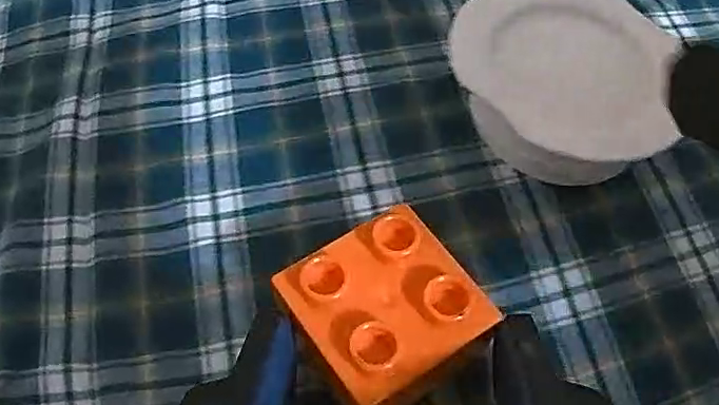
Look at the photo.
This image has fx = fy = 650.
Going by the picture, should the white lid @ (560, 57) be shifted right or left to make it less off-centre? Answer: Left.
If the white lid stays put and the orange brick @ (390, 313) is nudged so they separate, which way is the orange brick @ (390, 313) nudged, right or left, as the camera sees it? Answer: Left.
